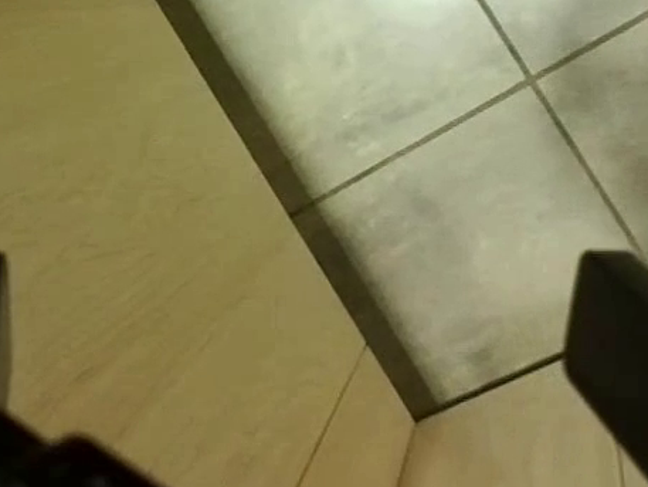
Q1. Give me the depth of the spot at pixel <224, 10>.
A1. 101.5cm

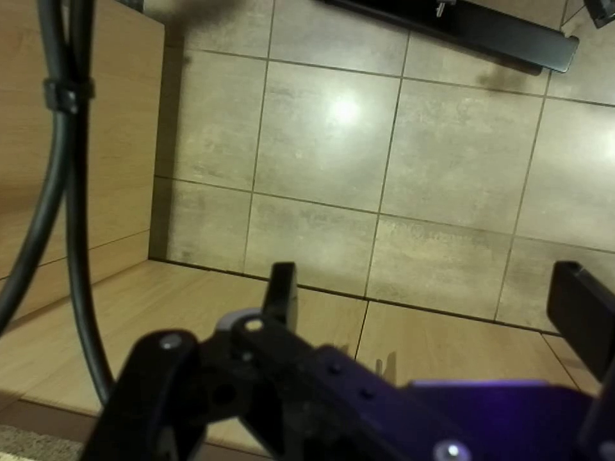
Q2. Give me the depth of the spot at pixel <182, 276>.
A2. 114.9cm

